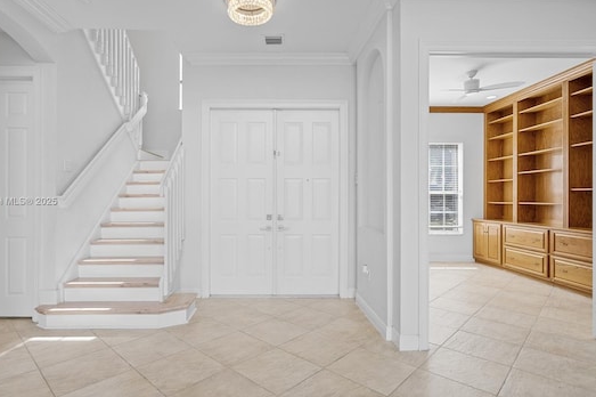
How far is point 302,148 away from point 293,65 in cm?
101

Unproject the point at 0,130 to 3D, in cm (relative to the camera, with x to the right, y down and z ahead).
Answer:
(-301, -69, 318)

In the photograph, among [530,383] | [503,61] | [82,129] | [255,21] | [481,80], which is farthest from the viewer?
[481,80]

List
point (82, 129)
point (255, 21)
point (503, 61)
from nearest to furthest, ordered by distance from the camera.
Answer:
point (255, 21)
point (82, 129)
point (503, 61)

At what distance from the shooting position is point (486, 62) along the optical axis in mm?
4415

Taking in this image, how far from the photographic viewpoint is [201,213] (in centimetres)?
398

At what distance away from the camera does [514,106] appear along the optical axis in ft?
19.1

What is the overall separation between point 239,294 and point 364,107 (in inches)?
105

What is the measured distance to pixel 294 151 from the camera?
4126mm

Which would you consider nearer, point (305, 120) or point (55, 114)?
point (55, 114)

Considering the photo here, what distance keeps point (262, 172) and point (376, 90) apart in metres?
1.58

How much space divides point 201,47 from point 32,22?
1.57 m

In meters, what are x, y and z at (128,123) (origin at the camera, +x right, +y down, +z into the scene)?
(-2.46, -1.08, 4.67)

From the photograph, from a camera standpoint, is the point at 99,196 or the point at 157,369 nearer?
the point at 157,369

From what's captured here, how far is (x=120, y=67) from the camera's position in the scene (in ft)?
15.3

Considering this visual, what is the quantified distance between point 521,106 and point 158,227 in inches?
234

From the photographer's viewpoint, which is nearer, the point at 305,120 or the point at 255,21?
the point at 255,21

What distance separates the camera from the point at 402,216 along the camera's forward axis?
8.97 ft

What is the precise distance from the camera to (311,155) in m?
4.13

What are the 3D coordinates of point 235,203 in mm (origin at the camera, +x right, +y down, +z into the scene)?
(-782, 63, 4061)

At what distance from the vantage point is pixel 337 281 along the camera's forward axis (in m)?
4.15

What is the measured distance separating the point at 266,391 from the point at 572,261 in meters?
4.50

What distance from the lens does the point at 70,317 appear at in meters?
2.99
